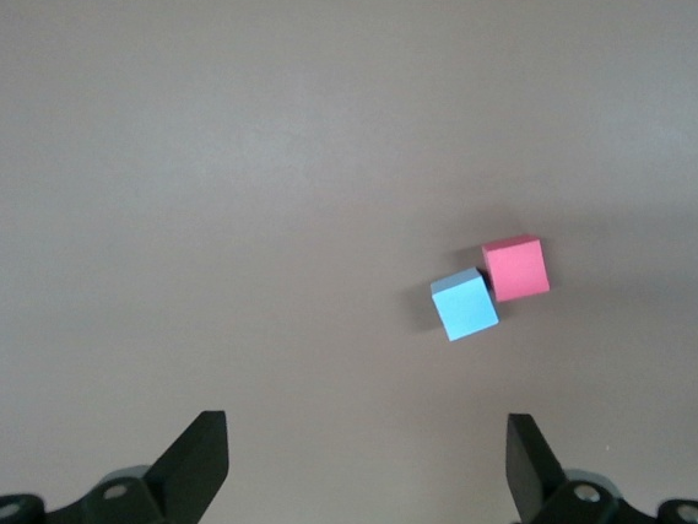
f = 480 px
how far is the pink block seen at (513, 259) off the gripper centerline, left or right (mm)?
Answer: 141 mm to the right, roughly.
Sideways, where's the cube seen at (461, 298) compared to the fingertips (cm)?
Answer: About 8.4 cm to the right.
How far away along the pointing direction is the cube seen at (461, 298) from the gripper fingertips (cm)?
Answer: Roughly 38.0 cm.
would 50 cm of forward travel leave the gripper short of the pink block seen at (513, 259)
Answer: no
